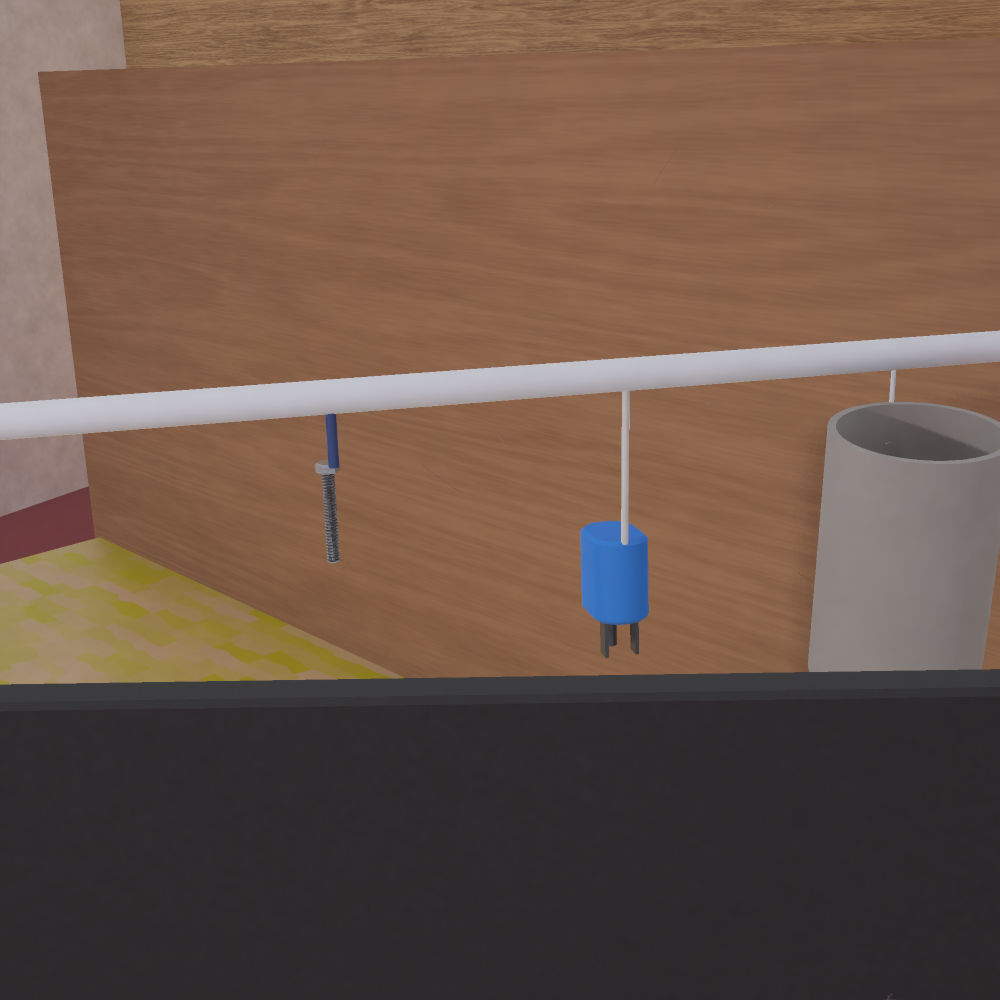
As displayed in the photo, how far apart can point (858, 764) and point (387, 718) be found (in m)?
0.07

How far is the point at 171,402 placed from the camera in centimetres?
45.2

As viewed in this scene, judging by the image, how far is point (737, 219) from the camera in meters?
0.81

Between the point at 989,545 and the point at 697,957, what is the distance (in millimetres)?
318

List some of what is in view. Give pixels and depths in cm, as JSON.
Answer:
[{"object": "bolt", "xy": [330, 509], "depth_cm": 48.3}, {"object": "mug", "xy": [906, 539], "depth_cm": 47.5}]

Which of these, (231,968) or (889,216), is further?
(889,216)

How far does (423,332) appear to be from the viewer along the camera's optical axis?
3.435 ft

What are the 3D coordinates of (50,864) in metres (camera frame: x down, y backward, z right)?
(0.056, -0.203, -0.069)

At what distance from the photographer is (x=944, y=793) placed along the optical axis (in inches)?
7.76

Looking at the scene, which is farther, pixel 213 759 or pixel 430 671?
pixel 430 671

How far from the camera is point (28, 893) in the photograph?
0.670 feet

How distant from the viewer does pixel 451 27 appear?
3433mm

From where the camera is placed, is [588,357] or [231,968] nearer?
[231,968]

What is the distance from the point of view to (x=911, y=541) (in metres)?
0.47

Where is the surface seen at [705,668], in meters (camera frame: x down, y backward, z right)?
(0.116, -0.913, 0.141)

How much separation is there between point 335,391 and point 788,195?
414 mm

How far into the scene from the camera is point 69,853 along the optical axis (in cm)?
20.2

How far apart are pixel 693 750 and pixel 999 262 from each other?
0.58m
